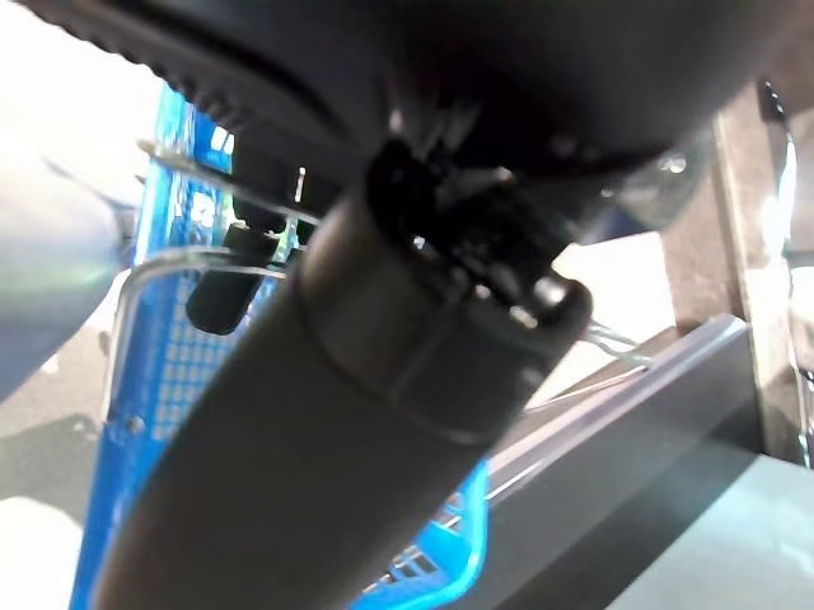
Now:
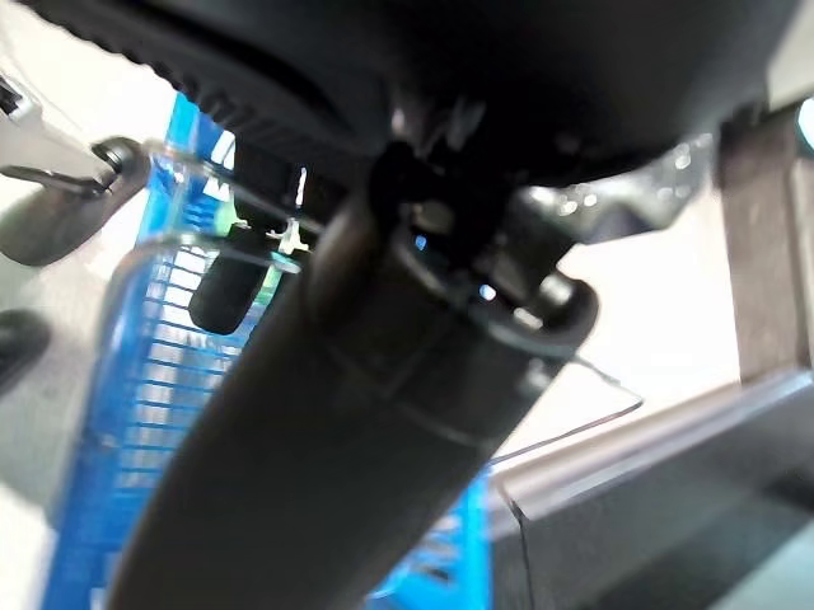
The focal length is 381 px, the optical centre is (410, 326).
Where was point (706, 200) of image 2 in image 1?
hidden
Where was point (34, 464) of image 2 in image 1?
out of view
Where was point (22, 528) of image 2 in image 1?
out of view
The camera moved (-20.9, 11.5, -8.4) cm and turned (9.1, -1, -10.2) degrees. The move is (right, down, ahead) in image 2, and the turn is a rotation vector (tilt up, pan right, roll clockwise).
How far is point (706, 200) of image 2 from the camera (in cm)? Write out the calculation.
Match in image 1: hidden, so can't triangulate
Estimated depth ≈ 87.1 cm
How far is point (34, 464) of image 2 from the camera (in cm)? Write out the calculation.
Match in image 1: out of view, so can't triangulate
Estimated depth ≈ 39.9 cm
